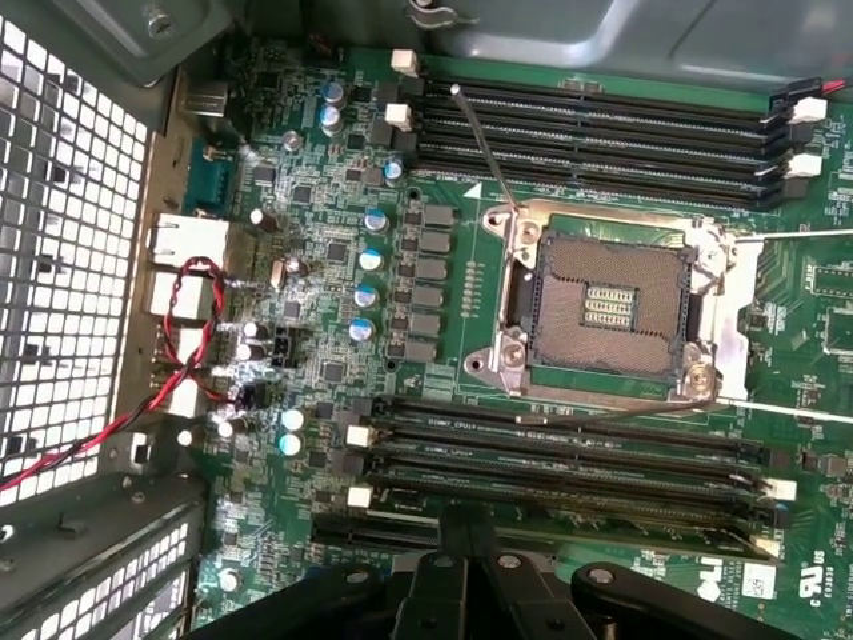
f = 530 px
[request] Which is horizontally closer to the right edge of the image, the CPU socket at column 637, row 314 or the white perforated metal grille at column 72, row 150?
[reply] the CPU socket
[request] Does the CPU socket appear somewhere other than right of the photo's centre?
[reply] no
[request] To hide the white perforated metal grille, which half of the photo should you cover, the left or right?
[reply] left
[request] If the photo were a map with north at the top, would the CPU socket be north of the white perforated metal grille?
[reply] no
[request] Taking image rows numbered from the bottom, is the row of the white perforated metal grille minus the row of the CPU socket positive or negative?
[reply] positive
